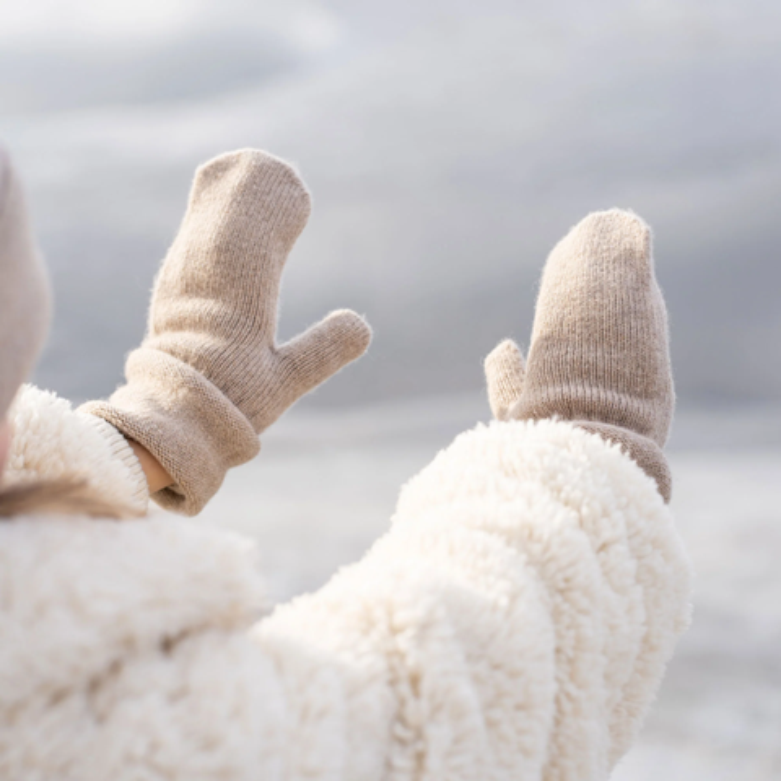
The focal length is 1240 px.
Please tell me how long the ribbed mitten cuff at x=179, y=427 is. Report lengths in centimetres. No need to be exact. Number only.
9
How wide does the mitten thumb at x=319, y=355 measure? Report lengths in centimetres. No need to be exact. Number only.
3
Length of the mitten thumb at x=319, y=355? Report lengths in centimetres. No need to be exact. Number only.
9
